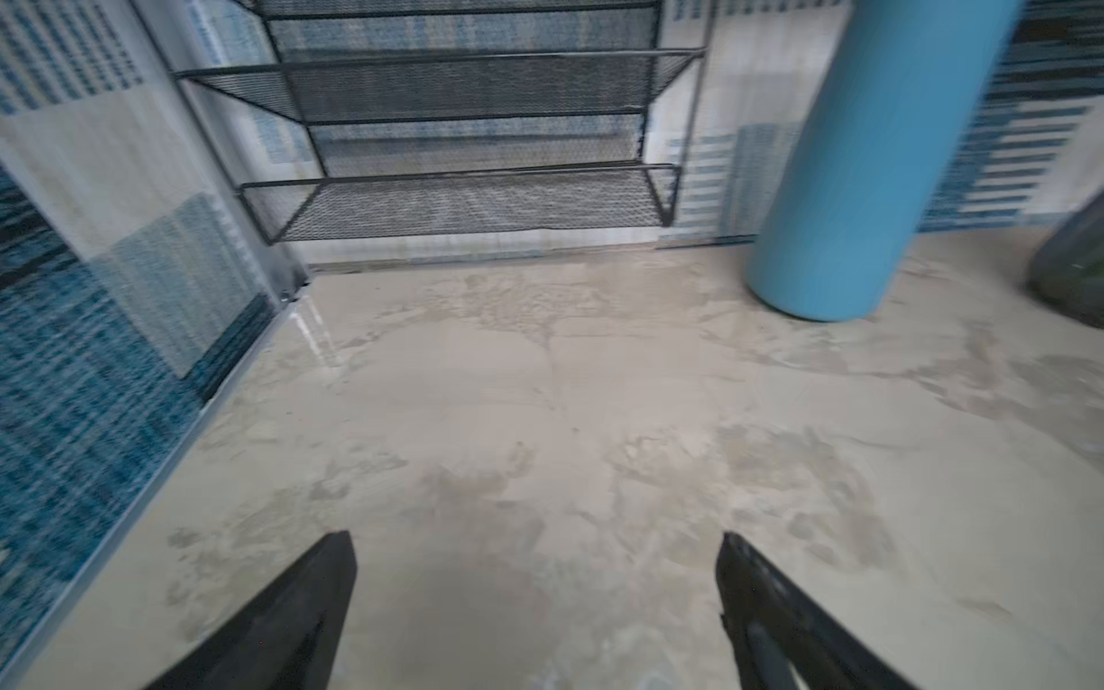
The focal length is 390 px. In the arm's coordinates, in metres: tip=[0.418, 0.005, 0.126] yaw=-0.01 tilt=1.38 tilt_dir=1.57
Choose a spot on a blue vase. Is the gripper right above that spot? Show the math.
Blue vase: at (866, 150)
Spot straight below the gripper: (545, 686)
Offset right in the picture ≈ 0.217 m
Offset up in the picture ≈ 0.211 m
Picture right, in the arm's axes = (cos(yaw), sin(yaw)) = (cos(-0.01), sin(-0.01)) = (1.000, -0.010)
Picture up, in the arm's axes = (-sin(yaw), cos(yaw)) = (0.010, 1.000)
Move = offset right × picture right + offset up × picture up = 0.217 × (1.000, -0.010) + 0.211 × (0.010, 1.000) = (0.219, 0.209) m
New position = tip + move = (0.418, 0.005) + (0.219, 0.209) = (0.637, 0.214) m
Distance to move = √(0.219² + 0.209²) = 0.303 m
Lined up (within 0.02 m)? 0.303 ≥ 0.02, so no
